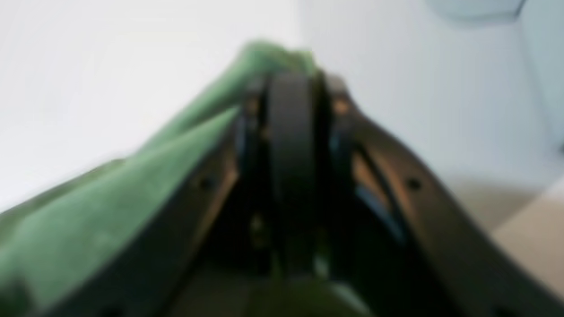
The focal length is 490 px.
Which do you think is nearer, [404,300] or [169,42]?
[404,300]

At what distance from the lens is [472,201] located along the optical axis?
291 mm

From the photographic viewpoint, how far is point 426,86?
0.319 metres

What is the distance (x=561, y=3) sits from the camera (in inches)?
10.26

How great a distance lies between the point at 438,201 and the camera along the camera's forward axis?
78 mm

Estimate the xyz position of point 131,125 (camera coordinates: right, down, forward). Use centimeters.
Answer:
(-9.9, -2.2, 33.3)

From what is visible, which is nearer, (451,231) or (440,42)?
(451,231)

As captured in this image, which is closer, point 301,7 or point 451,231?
point 451,231

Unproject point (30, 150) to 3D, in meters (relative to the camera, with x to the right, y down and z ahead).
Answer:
(-0.165, -0.005, 0.334)

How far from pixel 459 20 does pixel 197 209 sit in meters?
0.306

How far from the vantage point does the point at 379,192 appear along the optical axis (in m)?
0.083

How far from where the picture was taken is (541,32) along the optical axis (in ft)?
0.969

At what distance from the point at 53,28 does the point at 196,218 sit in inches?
13.32

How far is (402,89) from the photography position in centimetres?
32.0

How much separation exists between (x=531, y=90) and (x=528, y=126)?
26 millimetres

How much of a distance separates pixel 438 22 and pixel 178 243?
308mm

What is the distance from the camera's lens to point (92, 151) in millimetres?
329

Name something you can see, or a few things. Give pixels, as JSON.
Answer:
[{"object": "t-shirt", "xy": [8, 252]}]
